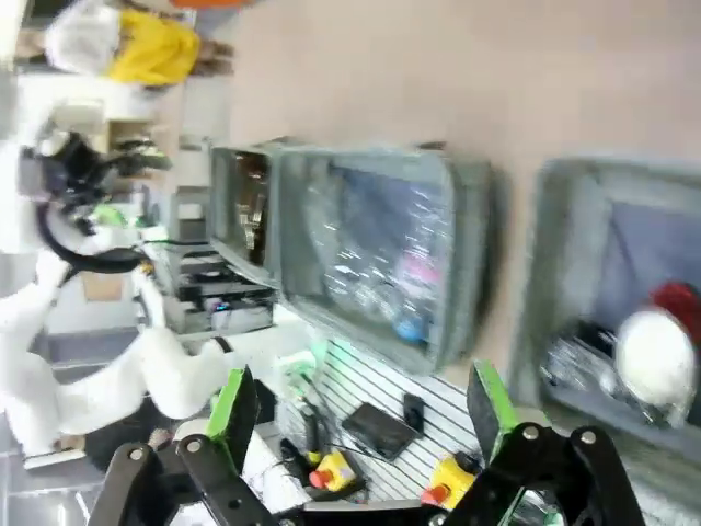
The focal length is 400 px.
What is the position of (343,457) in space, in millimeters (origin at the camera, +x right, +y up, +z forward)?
(-19, -445, 872)

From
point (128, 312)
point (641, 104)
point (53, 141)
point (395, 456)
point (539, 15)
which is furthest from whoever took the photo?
point (128, 312)

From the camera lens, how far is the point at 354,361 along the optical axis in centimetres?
83.1

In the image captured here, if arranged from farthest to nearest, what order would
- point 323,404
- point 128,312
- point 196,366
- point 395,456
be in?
point 128,312, point 323,404, point 196,366, point 395,456

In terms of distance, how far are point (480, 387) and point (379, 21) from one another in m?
0.526

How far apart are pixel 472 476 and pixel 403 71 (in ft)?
1.985

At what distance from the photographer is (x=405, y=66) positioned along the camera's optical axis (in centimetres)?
45.6

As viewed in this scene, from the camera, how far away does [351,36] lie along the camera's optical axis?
530 mm

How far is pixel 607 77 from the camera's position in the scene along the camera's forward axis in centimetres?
27.0

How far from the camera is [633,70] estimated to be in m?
0.248

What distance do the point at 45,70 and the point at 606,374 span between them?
6.802 meters

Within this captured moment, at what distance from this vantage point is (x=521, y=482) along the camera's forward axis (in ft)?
0.267

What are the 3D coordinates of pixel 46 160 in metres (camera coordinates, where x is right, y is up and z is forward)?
(-0.364, 0.131, 0.361)

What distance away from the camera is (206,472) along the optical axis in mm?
83

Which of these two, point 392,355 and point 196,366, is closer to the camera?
point 392,355

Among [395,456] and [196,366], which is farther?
[196,366]

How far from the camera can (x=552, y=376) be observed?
0.932 ft

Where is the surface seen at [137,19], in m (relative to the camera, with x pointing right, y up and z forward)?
(-1.293, 1.517, 1.803)

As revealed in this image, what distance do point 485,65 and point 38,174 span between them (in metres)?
0.534

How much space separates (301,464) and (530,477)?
3.202 feet

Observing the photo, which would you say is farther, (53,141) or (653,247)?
(53,141)

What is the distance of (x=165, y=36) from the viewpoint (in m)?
1.902

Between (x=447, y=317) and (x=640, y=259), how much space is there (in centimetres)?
18.1
